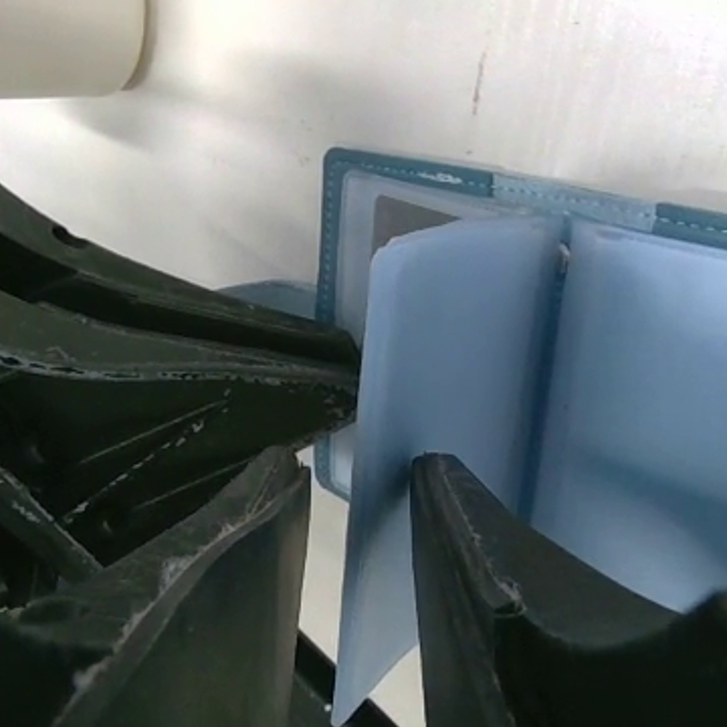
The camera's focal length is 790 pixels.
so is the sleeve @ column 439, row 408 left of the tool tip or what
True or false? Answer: false
